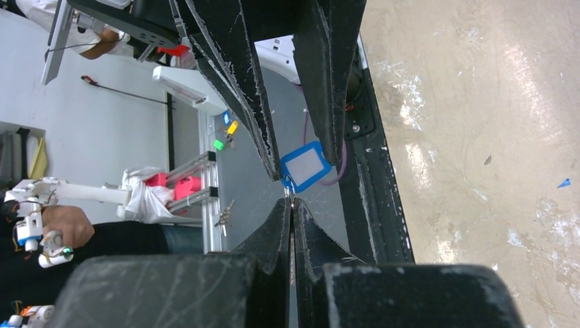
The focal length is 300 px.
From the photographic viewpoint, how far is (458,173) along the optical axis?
1.491 feet

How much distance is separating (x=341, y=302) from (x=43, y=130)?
8.870ft

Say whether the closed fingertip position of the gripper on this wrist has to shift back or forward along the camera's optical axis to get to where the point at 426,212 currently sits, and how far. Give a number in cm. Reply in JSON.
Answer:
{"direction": "forward", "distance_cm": 32.9}

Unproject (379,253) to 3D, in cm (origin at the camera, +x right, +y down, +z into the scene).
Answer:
(14.6, 14.7, 51.3)

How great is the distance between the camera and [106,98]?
2447 millimetres

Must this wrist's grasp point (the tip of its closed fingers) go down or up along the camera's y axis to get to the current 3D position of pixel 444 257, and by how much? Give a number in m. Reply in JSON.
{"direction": "down", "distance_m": 0.110}

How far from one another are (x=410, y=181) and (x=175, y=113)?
2.747 metres

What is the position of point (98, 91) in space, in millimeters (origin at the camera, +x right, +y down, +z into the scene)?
(-1620, -628, 2421)

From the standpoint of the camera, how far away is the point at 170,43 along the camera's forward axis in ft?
1.288

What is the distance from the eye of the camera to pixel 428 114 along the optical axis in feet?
1.628

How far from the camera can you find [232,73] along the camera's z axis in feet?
0.376

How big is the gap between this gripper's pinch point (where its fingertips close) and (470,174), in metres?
0.397

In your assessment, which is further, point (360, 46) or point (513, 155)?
point (360, 46)

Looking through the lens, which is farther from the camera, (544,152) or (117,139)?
(117,139)

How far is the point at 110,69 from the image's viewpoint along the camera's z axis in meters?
2.552

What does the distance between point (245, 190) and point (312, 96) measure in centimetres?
64.9

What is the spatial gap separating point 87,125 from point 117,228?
1829 mm

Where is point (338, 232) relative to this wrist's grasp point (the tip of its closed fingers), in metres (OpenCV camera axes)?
(0.084, 0.098, 0.424)

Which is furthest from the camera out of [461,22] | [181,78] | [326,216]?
[181,78]

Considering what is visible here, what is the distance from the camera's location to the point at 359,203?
0.551 meters

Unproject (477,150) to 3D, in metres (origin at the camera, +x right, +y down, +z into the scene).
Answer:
(0.272, -0.026, 0.442)

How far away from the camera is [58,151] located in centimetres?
208.4

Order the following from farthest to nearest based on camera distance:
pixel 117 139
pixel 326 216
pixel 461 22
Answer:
pixel 117 139
pixel 326 216
pixel 461 22

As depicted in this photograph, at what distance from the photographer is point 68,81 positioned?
2273 mm

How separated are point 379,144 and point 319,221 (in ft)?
0.636

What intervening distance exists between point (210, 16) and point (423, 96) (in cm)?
47.9

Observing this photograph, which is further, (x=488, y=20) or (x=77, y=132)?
(x=77, y=132)
